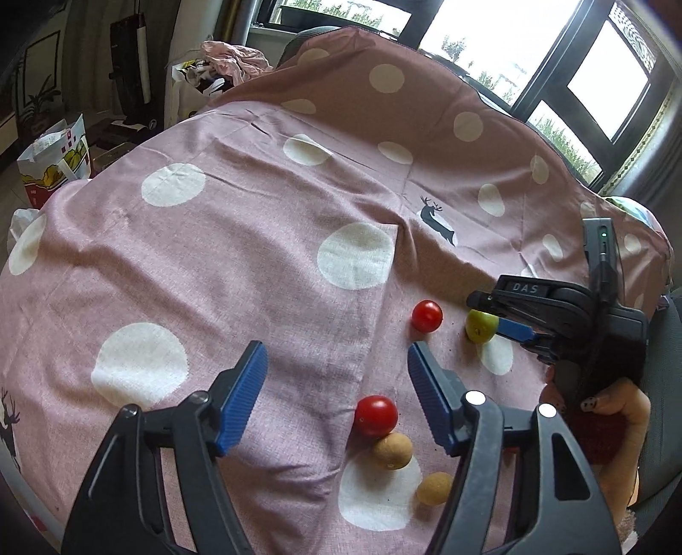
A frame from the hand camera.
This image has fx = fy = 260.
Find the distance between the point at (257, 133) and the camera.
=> 29.7 cm
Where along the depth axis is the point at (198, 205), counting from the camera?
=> 20.1 cm
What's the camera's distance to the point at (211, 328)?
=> 15.3 cm
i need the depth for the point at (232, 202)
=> 21.7 cm
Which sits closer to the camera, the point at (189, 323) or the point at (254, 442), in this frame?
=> the point at (254, 442)
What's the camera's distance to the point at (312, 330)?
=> 16.5 cm
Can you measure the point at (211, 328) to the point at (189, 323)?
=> 1.5 cm
